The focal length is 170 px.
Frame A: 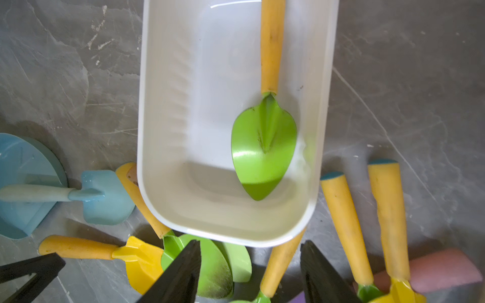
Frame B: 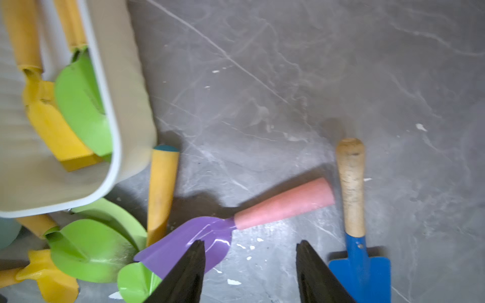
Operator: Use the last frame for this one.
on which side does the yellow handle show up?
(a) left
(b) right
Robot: a
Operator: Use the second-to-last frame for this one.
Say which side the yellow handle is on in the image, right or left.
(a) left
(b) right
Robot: b
